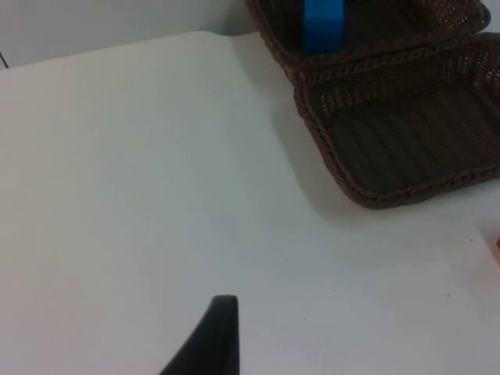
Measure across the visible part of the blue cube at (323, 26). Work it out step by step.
Physical size ≈ 4.8 cm
Opposite edges: (304, 26), (342, 26)
Apparent size = 342 − 304 = 38 px
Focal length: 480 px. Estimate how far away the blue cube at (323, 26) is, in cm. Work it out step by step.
Distance = focal length × physical size / apparent size = 480 × 4.8 / 38 = 60.6 cm
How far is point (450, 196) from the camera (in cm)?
54.0
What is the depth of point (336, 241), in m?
0.51
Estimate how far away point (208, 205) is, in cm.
53.4
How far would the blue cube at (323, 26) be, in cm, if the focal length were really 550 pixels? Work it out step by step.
Distance = focal length × physical size / apparent size = 550 × 4.8 / 38 = 69.5 cm
